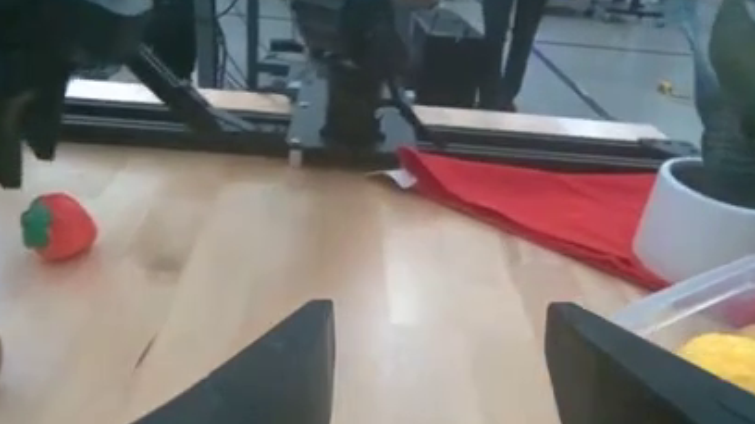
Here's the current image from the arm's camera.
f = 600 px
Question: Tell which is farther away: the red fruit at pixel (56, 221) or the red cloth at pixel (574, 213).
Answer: red cloth

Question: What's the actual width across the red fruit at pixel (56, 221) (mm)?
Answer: 45

